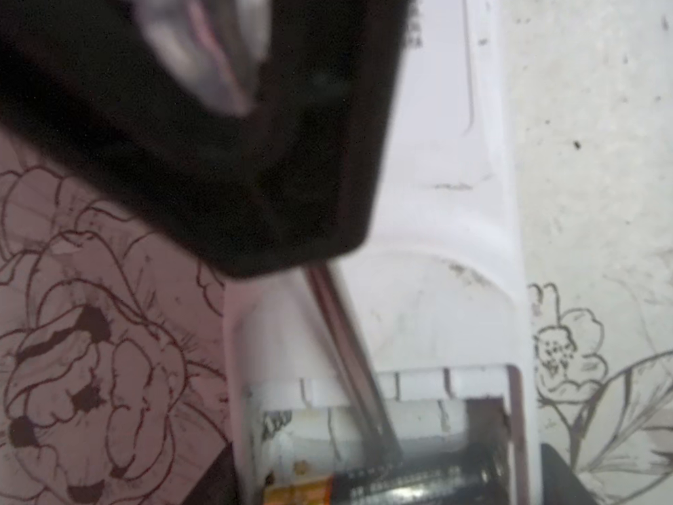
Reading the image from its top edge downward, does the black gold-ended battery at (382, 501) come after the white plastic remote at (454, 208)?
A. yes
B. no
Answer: A
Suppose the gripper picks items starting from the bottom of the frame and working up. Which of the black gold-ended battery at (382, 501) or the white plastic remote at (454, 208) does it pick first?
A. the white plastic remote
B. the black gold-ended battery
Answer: B
